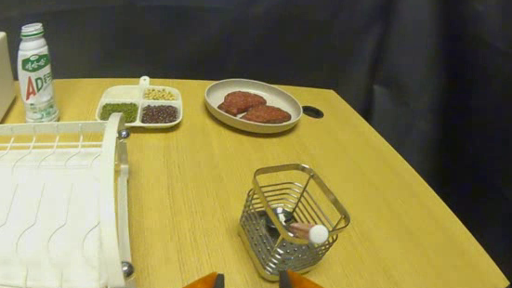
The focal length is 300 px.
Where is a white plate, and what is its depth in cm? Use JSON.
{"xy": [275, 96], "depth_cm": 66.5}
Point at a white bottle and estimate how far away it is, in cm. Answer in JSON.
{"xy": [36, 93], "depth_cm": 37.2}
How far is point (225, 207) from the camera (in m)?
0.38
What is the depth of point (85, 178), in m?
0.35
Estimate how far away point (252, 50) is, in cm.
89.4
